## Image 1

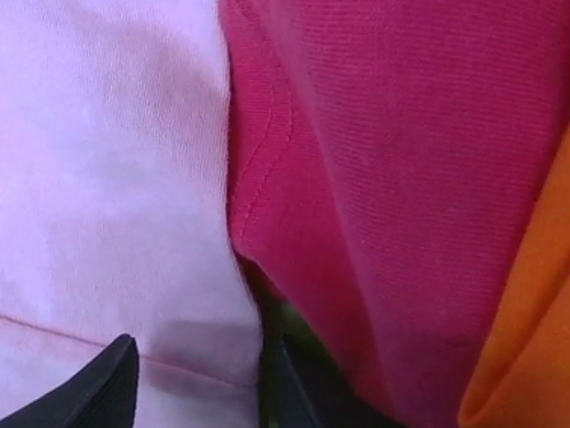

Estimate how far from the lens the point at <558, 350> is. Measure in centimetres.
7.1
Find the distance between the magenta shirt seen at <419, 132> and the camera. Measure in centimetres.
7.9
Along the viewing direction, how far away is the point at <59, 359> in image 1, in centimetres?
16.3
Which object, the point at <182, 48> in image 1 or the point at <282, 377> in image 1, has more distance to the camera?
point at <182, 48> in image 1
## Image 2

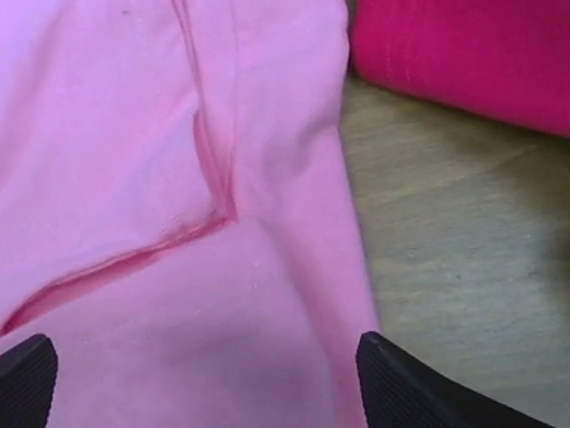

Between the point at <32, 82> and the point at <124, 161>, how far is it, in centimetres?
5.5
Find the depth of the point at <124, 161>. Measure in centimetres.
23.6
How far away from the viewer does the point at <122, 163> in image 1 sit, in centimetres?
15.6
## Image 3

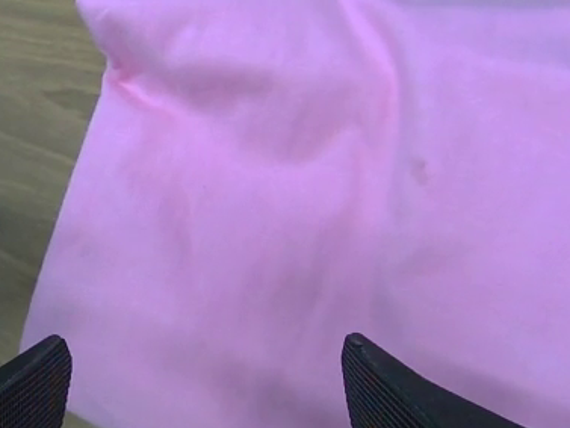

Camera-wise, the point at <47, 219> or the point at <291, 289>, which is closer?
point at <291, 289>
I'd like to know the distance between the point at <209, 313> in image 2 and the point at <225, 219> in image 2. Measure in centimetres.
3.5
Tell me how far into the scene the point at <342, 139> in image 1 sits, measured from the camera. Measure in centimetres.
8.4
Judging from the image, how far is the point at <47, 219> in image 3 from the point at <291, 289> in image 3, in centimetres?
14.6
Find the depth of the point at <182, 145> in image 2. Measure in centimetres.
22.6
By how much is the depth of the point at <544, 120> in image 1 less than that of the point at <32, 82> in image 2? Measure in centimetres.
16.9
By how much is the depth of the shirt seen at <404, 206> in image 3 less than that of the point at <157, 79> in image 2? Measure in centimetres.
3.4
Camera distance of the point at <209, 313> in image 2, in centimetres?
21.5
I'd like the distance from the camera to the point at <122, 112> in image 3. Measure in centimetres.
24.6
